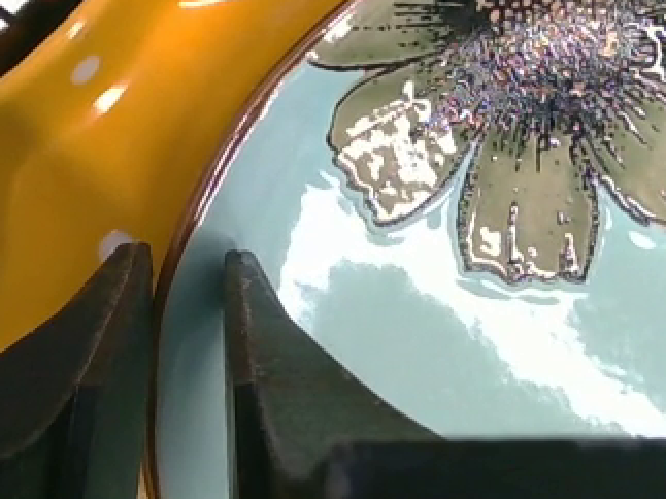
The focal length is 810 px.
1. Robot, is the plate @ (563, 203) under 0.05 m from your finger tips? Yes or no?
no
